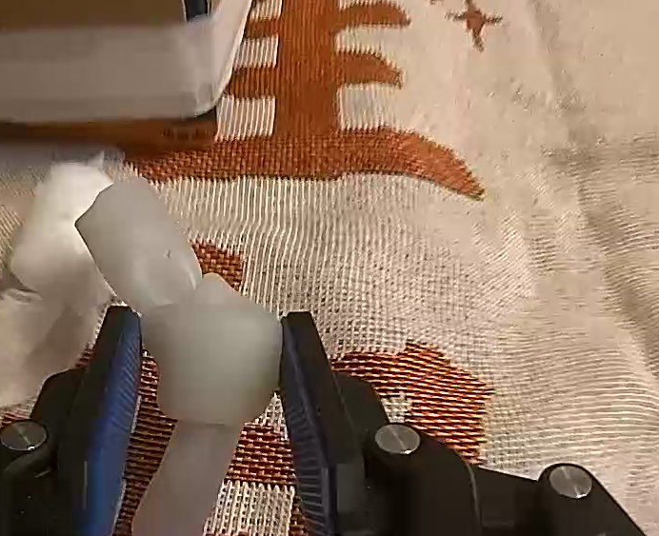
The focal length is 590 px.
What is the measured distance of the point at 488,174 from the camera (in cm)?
23.3

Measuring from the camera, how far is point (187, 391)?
0.120 meters

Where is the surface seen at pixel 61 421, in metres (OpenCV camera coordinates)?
(-0.040, 0.025, 0.082)

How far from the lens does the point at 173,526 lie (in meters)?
0.122

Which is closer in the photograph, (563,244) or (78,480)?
(78,480)

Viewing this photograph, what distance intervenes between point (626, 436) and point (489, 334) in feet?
0.193

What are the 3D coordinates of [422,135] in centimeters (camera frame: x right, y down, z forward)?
(3.8, -5.2, 23.0)

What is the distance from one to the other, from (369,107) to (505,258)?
8.1 centimetres

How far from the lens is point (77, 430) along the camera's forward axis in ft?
0.260

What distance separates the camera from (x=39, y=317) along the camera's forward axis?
17.1 cm

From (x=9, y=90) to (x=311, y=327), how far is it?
14.6cm

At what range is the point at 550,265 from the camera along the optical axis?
8.61 inches

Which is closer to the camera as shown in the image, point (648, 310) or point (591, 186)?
point (648, 310)

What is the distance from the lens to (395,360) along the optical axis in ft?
0.551

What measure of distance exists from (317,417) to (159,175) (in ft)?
0.484

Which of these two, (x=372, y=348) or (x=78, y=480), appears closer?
(x=78, y=480)

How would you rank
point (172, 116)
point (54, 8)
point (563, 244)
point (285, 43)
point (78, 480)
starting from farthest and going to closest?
point (285, 43)
point (563, 244)
point (172, 116)
point (54, 8)
point (78, 480)

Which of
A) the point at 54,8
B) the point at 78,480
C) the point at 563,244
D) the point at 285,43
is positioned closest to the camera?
the point at 78,480

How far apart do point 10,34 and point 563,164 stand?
224 mm

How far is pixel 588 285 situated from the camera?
0.213 metres

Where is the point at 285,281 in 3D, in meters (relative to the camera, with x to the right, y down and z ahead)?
(-0.014, 0.004, 0.187)

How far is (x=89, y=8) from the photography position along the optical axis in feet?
0.505

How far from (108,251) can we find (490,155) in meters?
0.169
